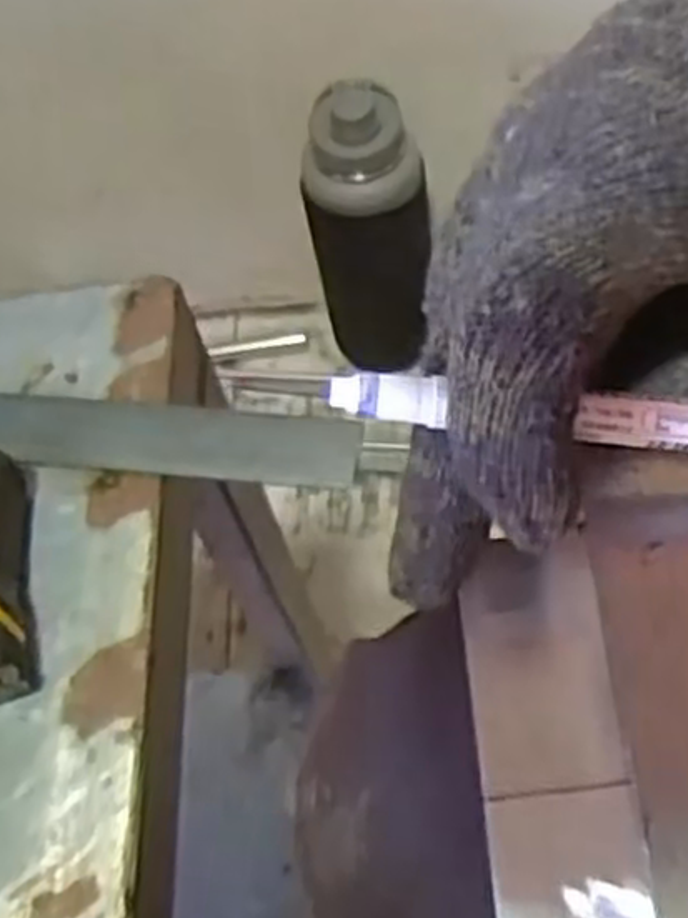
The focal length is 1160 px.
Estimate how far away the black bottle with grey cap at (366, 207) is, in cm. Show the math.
Endpoints: (350, 80), (387, 371)
Physical size: about 24.0 cm
Size in the image = sqrt((387 - 350)^2 + (371 - 80)^2) = 293 px
Depth = focal length * physical size / size in the image = 1160 * 24.0 / 293 = 95.0 cm
